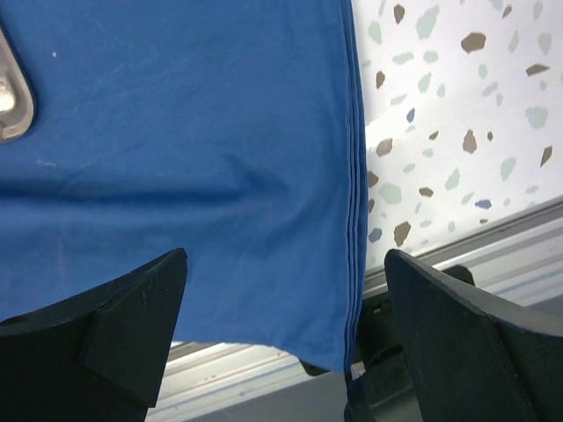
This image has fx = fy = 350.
Along the camera's viewing axis, point column 307, row 19 is 26 cm out.
The estimated depth of point column 171, row 44 from the camera is 26 cm.
Behind point column 118, row 386, at a greater camera distance, sits point column 4, row 198, by 22 cm.
The image puts point column 295, row 246 at a depth of 33 cm.
Checking point column 330, row 267 against point column 515, row 308, the farther from the camera turns out to be point column 330, row 267.
Between point column 295, row 246 and point column 515, row 308, the distance is 25 cm.
